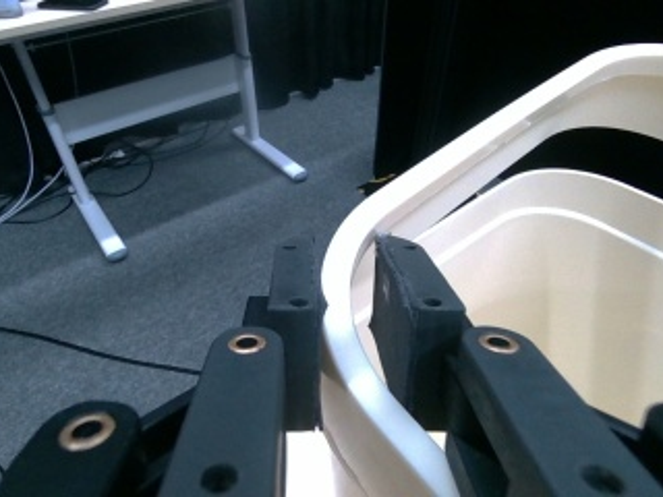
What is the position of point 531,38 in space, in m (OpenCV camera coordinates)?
(0.507, -0.537, 1.178)

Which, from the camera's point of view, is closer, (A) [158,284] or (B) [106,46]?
(A) [158,284]

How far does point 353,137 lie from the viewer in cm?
203.8

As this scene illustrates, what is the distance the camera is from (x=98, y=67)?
1.609 metres

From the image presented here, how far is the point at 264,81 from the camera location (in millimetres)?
2135

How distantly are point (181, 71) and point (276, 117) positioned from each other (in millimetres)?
593

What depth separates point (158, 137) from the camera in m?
1.982

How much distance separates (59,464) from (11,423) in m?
1.289

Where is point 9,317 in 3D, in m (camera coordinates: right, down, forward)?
(-0.947, 0.204, 1.251)

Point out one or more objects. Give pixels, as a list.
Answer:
- ring (533, 114)

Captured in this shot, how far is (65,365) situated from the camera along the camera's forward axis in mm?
1146

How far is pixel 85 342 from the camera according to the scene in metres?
1.198

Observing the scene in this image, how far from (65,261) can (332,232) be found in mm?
896

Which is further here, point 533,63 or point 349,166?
point 349,166

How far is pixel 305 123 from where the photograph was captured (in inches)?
83.76

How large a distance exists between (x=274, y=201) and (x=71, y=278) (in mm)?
736

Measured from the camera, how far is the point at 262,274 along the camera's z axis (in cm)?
140.6

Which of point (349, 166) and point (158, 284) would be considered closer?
point (158, 284)
